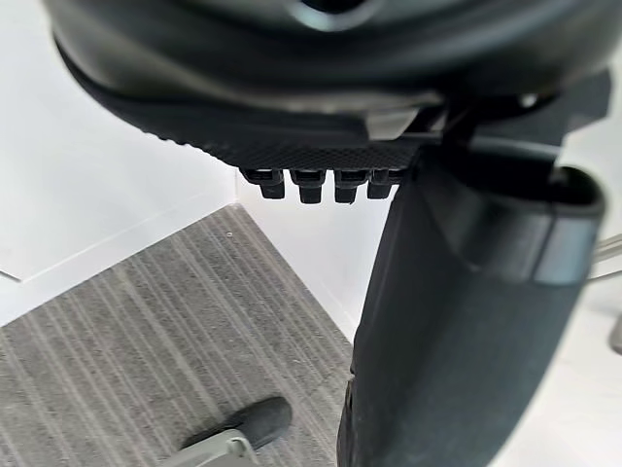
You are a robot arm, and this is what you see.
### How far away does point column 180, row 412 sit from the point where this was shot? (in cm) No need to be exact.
52 cm.

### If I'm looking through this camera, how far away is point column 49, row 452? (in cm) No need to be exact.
The depth is 46 cm.

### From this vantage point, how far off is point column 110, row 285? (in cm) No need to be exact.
About 56 cm.

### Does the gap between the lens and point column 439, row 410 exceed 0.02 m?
yes

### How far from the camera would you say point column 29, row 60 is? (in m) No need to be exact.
Maybe 0.23 m.

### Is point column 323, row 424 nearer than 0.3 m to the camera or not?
no

